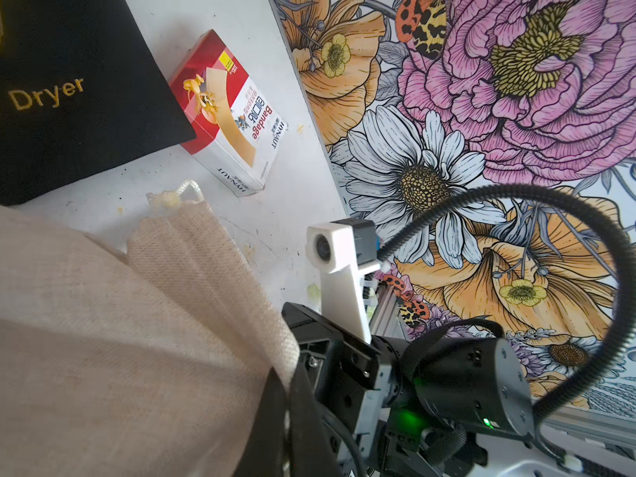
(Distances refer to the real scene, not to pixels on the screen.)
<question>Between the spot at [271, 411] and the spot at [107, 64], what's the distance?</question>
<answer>Around 0.271 m.</answer>
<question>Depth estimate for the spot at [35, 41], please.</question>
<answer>The camera is 0.177 m from the spot at [35, 41].</answer>
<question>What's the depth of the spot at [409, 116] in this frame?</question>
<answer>Its depth is about 0.498 m.</answer>
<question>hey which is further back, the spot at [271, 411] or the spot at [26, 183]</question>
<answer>It's the spot at [26, 183].</answer>
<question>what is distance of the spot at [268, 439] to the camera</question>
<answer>Depth: 0.065 m.</answer>
